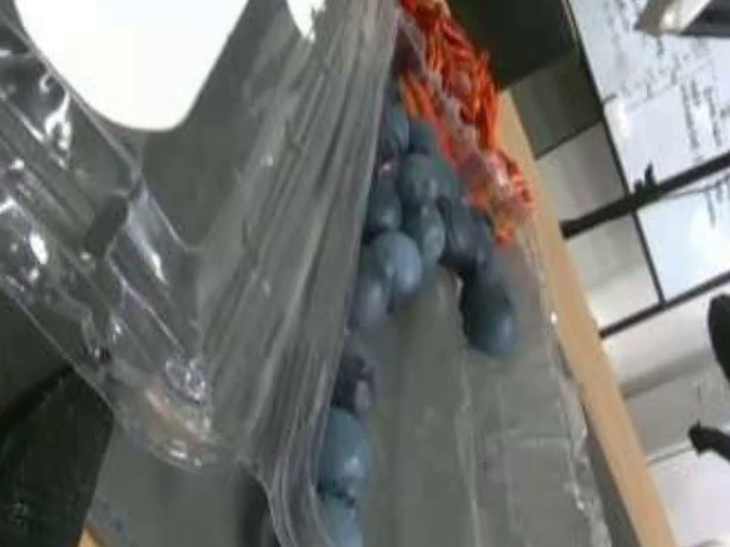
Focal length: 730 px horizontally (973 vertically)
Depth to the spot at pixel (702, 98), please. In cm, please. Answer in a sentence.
The camera is separated from the spot at pixel (702, 98) by 245.8cm.
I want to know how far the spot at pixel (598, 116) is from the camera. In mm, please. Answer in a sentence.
Looking through the camera, the spot at pixel (598, 116) is about 2624mm away.
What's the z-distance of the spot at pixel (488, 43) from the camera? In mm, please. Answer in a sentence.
The distance from the camera to the spot at pixel (488, 43) is 573mm.
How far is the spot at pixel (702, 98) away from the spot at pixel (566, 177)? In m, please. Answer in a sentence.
distance from the spot at pixel (702, 98) to the spot at pixel (566, 177) is roughly 0.535m
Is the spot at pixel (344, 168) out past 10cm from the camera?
Yes
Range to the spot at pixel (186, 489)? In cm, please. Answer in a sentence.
Looking through the camera, the spot at pixel (186, 489) is about 13.8cm away.
